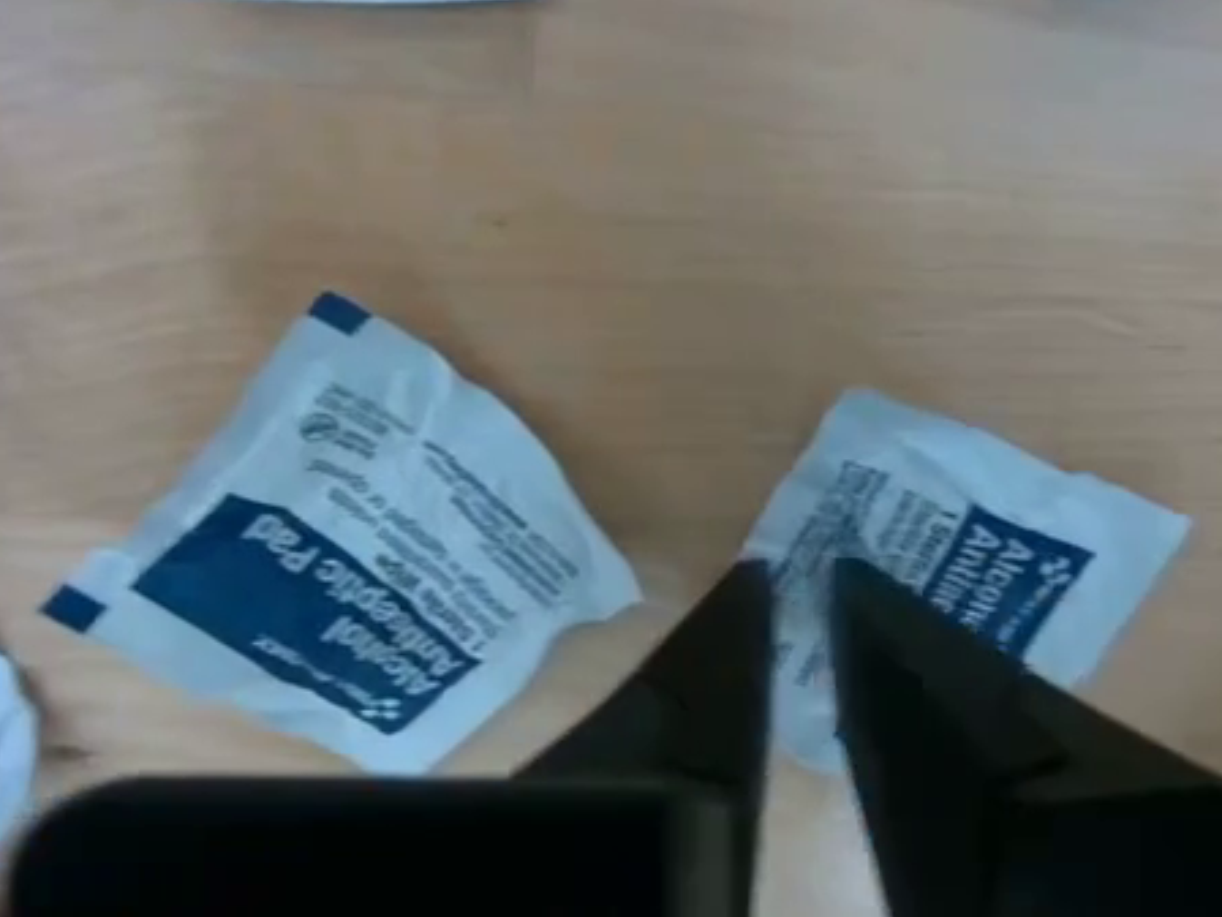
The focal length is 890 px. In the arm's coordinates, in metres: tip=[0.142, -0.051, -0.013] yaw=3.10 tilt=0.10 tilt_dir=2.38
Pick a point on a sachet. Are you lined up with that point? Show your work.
Sachet: pixel (839, 504)
Where the gripper would land: (793, 584)
Error right in the image ~ 0.005 m
Error up in the image ~ 0.011 m
Image right, in the arm's axes = (cos(yaw), sin(yaw)) = (cos(3.10), sin(3.10)) = (-0.999, 0.042)
Image up, in the arm's axes = (-sin(yaw), cos(yaw)) = (-0.042, -0.999)
Move = error right * image right + error up * image up = 0.005 * (-0.999, 0.042) + 0.011 * (-0.042, -0.999) = (-0.005, -0.011) m
Target = tip + move = (0.142, -0.051) + (-0.005, -0.011) = (0.137, -0.062) m
Distance to move = sqrt((-0.005)**2 + (-0.011)**2) = 0.012 m
Lined up (within 0.02 m)? 0.012 < 0.02, so yes
